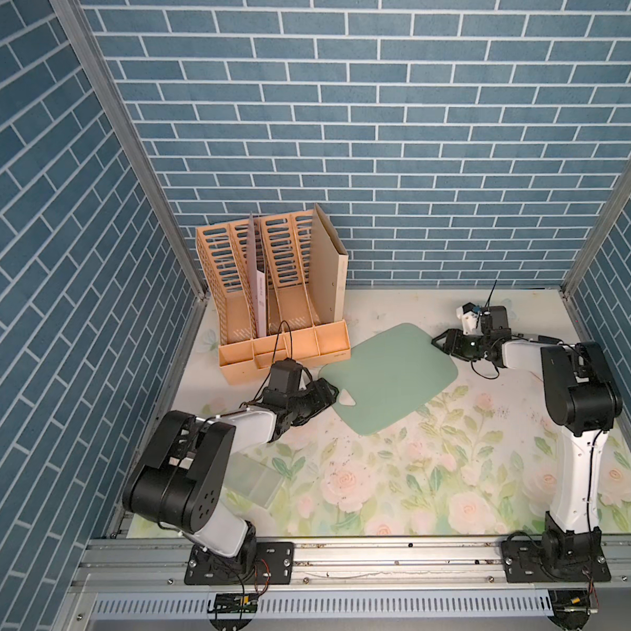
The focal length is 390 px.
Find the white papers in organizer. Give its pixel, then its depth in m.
(257, 284), 0.872 m
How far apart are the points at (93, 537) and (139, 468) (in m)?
0.51
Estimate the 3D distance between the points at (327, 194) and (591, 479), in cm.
85.2
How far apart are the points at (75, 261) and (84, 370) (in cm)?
21.3
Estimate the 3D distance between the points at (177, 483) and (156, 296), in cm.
71.9
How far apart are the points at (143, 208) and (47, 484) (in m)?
0.64
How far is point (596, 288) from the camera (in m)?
1.14
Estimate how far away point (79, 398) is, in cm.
74.7
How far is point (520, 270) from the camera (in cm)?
122.4
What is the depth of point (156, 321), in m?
1.03
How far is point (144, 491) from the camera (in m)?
0.45
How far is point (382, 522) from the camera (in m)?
0.80
